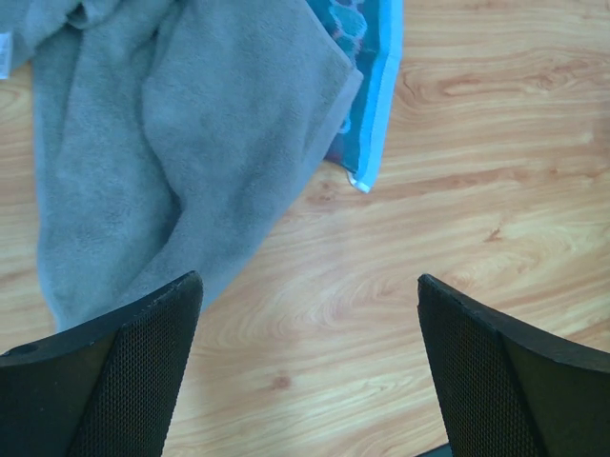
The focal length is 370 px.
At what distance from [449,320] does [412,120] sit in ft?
0.922

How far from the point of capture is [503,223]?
1.296ft

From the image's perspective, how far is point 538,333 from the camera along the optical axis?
0.090m

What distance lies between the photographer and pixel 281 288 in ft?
1.054

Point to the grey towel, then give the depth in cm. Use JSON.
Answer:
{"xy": [191, 143], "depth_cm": 28.0}

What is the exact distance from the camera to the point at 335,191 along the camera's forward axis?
1.093ft

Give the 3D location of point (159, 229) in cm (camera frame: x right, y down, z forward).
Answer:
(-11.6, -0.1, 28.3)

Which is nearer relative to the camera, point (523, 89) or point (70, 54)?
point (70, 54)

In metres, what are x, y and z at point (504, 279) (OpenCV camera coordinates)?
(0.208, 0.052, 0.398)

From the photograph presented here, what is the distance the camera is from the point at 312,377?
0.333m

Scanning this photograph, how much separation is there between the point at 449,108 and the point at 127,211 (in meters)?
0.310

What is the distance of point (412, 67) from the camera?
35.4 cm

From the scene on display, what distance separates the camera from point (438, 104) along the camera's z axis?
14.34 inches

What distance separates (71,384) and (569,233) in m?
0.497

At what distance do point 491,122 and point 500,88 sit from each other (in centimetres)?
3.9

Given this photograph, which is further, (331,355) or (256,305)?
(331,355)

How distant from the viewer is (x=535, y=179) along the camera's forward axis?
1.334 feet

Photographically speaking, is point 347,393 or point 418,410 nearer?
point 347,393
